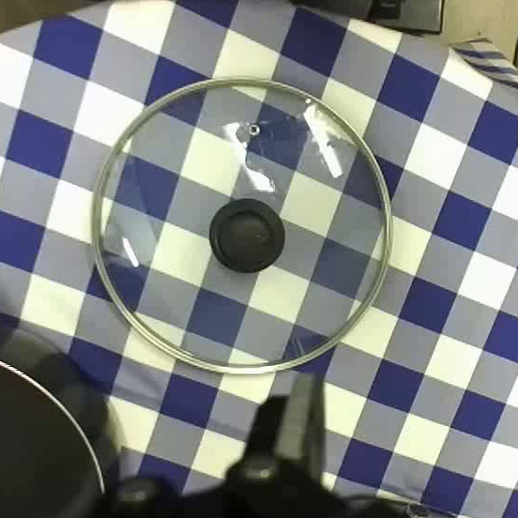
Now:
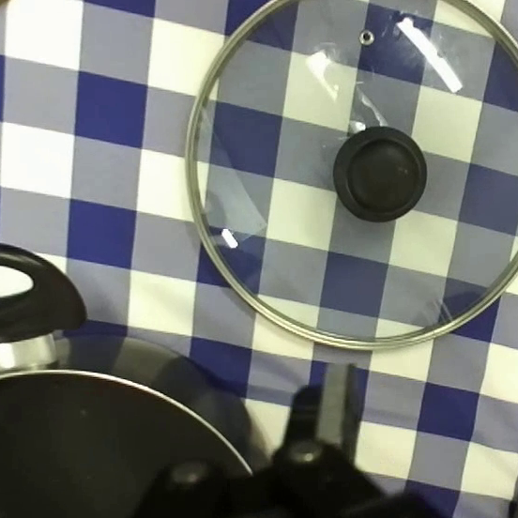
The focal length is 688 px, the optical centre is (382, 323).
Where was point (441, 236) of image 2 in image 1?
[294, 290]
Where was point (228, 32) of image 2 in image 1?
[147, 102]
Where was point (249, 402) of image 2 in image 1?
[112, 398]
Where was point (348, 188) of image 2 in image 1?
[217, 243]
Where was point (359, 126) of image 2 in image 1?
[240, 194]
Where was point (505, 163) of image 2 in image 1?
[354, 242]
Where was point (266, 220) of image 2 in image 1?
[153, 254]
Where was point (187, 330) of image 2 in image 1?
[70, 331]
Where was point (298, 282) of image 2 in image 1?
[172, 308]
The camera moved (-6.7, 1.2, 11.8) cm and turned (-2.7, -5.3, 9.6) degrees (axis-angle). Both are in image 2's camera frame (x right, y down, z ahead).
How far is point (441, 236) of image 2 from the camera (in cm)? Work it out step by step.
Same point in image 1: (294, 290)
Lens distortion: small
With the camera's turn undone = (294, 290) rotated by (2.7, 5.3, -9.6) degrees = (351, 268)
Shift in x = 351 − 441 = -90 px
Pixels from centre = 351 − 382 = -31 px
Depth = (focal length × move right − pixels from centre × move ahead) ÷ shift = (688 × (-6.7) − (-31) × 11.8) ÷ (-90) = (-4609.6 − (-365.8)) ÷ (-90) = -4243.8 ÷ (-90) = 47.2 cm
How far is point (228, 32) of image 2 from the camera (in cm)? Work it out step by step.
Same point in image 1: (147, 102)
Lens distortion: small
With the camera's turn undone = (147, 102) rotated by (2.7, 5.3, -9.6) degrees = (178, 110)
Shift in y = 110 − 32 = 78 px
Pixels from centre = 110 − 323 = -213 px
Depth = (focal length × move down − pixels from centre × move ahead) ÷ shift = (688 × 1.2 − (-213) × 11.8) ÷ 78 = (825.6 − (-2513.4)) ÷ 78 = 3339 ÷ 78 = 42.8 cm
